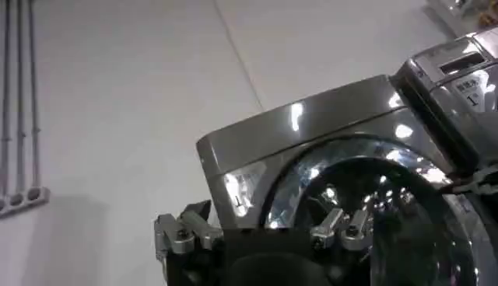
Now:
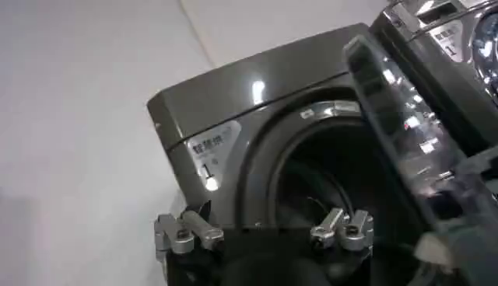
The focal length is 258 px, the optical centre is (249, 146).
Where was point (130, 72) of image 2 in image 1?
[186, 101]
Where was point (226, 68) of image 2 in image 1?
[258, 116]
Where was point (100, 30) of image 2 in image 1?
[165, 65]
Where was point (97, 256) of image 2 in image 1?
[150, 256]
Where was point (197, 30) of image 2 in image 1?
[245, 63]
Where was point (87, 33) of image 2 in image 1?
[155, 68]
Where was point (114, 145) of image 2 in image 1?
[169, 164]
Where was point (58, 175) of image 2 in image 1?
[125, 185]
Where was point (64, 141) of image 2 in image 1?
[132, 157]
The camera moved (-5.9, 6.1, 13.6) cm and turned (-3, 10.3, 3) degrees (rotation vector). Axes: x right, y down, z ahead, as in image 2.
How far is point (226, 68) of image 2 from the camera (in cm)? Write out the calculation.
In image 1: (258, 116)
Lens distortion: small
Without the rotation = (258, 116) rotated by (3, -10.3, -3) degrees = (209, 103)
Disparity in y = 103 − 68 = 35 px
Pixels from centre = 103 − 146 = -43 px
Depth = (focal length × move down − pixels from centre × move ahead) ÷ disparity = (258 × 6.1 − (-43) × 13.6) ÷ 35 = (1573.8 − (-584.8)) ÷ 35 = 2158.6 ÷ 35 = 61.7 cm
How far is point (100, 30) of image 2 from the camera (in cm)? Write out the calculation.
In image 1: (165, 65)
Lens distortion: small
Without the rotation = (165, 65) rotated by (3, -10.3, -3) degrees = (103, 49)
Disparity in y = 49 − 30 = 19 px
Pixels from centre = 49 − 146 = -97 px
Depth = (focal length × move down − pixels from centre × move ahead) ÷ disparity = (258 × 6.1 − (-97) × 13.6) ÷ 19 = (1573.8 − (-1319.2)) ÷ 19 = 2893 ÷ 19 = 152.3 cm
